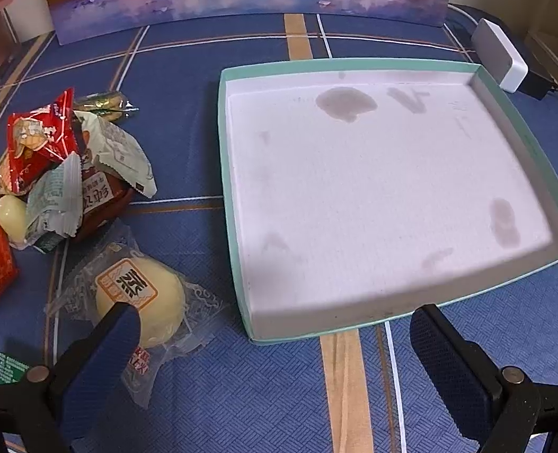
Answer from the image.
Nearer to camera: the teal tray at (230, 207), or the white box at (500, 53)? Return JSON.
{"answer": "teal tray"}
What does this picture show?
A gripper's two dark fingers reach over a blue patterned cloth that holds wrapped snacks on the left and an empty, stained white tray with a teal rim on the right.
Camera-to-spot at (439, 126) range in cm? Return JSON.
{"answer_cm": 27.7}
Need depth of the spot at (394, 287) from the camera. In cm, please. Return JSON.
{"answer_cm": 21.1}
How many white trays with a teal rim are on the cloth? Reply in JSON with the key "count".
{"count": 1}
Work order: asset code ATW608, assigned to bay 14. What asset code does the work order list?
The work order lists asset code ATW608.
